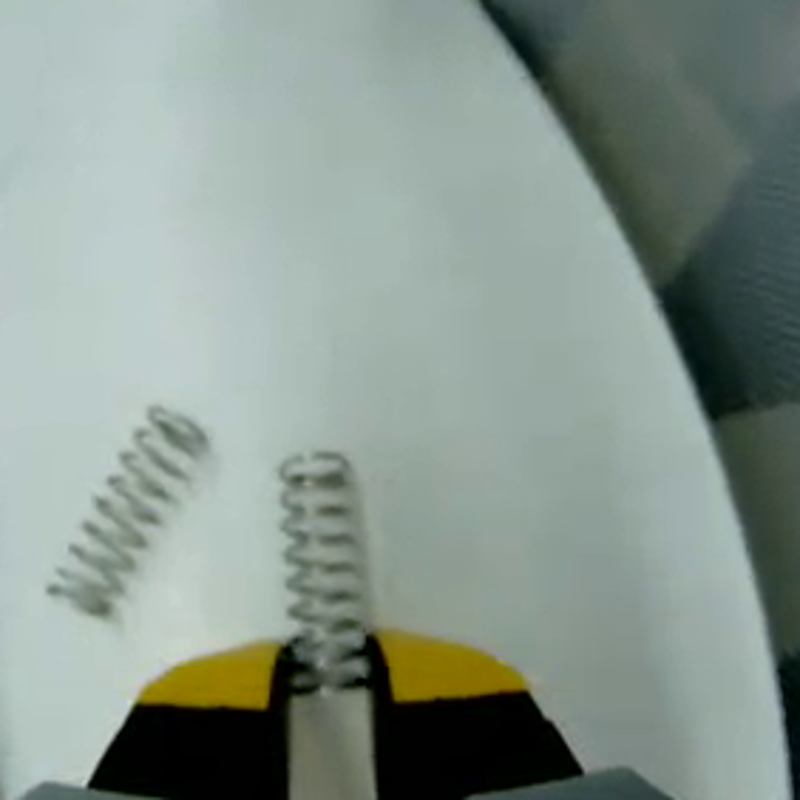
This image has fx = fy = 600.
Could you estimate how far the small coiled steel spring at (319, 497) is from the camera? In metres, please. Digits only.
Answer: 0.135
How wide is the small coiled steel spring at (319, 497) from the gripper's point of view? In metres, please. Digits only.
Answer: 0.017
